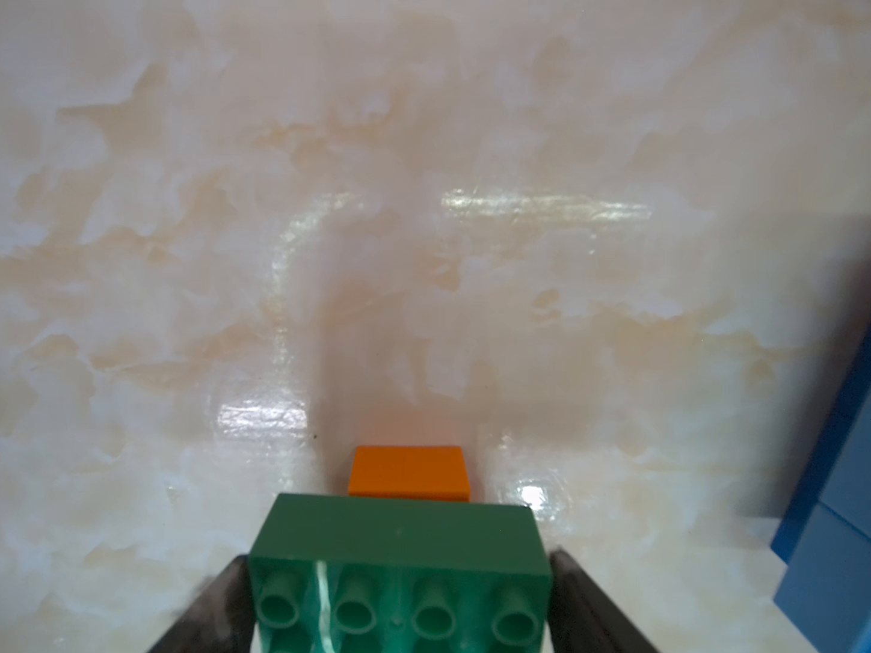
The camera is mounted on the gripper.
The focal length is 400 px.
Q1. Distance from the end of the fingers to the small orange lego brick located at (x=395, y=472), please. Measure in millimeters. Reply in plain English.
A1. The Euclidean distance from the gripper fingertips to the small orange lego brick located at (x=395, y=472) is 26 mm.

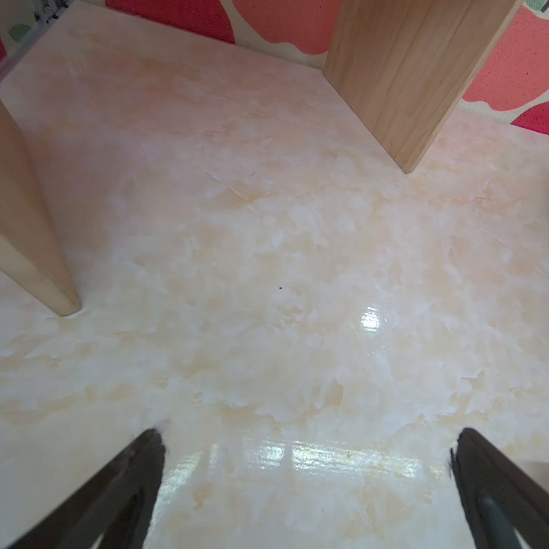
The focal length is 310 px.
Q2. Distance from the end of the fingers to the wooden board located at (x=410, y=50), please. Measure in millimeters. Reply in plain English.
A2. The Euclidean distance from the gripper fingertips to the wooden board located at (x=410, y=50) is 377 mm.

